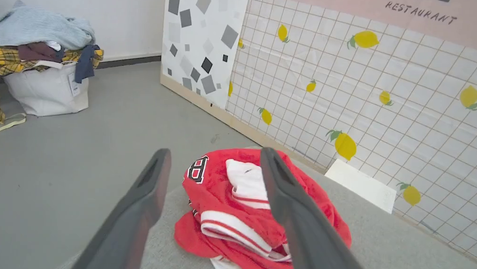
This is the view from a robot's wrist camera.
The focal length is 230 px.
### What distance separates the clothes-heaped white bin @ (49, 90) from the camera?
1.016m.

